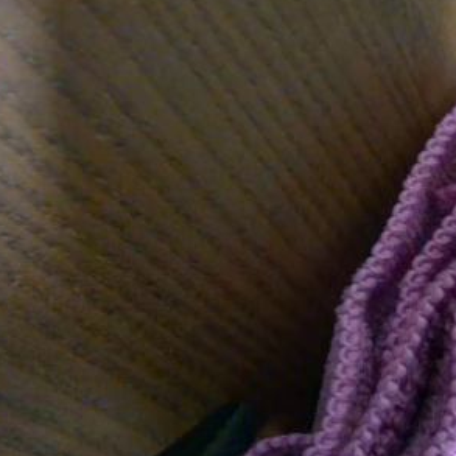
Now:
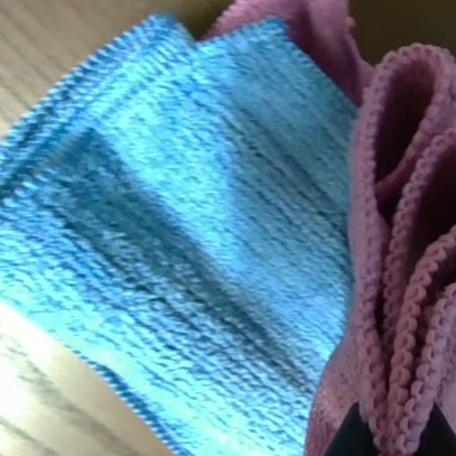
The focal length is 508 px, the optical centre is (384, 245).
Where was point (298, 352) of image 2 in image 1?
out of view
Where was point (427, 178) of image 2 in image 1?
moved
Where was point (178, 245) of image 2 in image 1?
out of view
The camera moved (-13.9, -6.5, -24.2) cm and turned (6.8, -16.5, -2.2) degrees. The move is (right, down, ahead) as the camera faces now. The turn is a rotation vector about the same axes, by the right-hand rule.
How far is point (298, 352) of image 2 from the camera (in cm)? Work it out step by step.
Same point in image 1: out of view, so can't triangulate
Depth: about 17.8 cm
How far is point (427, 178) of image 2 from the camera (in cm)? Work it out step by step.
Same point in image 1: it moved, so can't triangulate
Depth: about 10.0 cm
